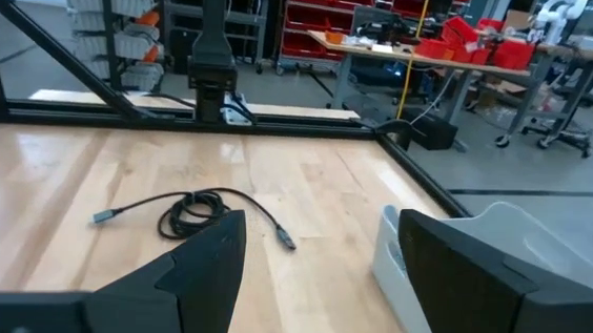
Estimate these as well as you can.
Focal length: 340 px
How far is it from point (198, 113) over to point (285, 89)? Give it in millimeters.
2874 millimeters.
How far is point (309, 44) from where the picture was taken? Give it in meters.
3.808 meters.
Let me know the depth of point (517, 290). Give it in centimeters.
5.9 centimeters.
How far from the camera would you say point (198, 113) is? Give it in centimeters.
64.2 centimeters.
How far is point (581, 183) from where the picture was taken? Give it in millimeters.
2707 millimeters.
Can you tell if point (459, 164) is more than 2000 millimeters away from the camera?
Yes.
